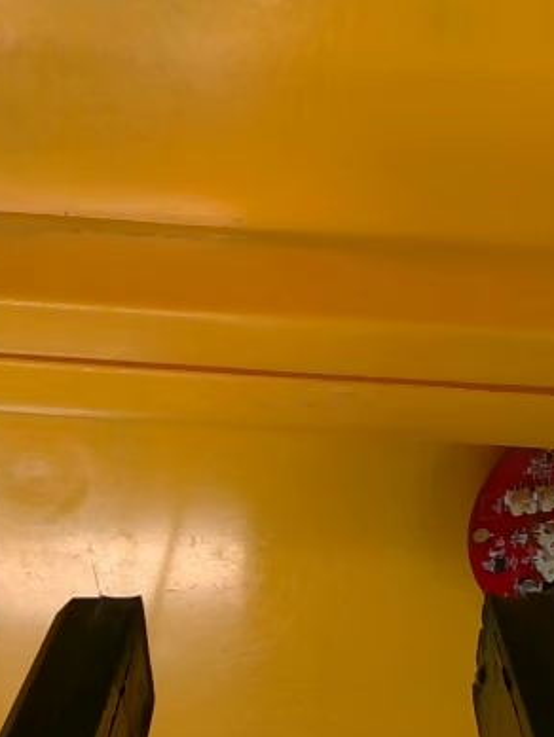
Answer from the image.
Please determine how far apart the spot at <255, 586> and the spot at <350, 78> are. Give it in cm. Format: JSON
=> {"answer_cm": 19.0}
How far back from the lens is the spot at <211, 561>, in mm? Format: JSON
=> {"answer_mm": 293}
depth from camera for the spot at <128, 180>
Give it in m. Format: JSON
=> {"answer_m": 0.235}
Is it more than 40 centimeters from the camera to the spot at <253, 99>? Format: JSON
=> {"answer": false}
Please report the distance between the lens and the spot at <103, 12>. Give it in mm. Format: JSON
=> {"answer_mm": 214}
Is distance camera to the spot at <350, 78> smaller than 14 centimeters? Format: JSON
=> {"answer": false}
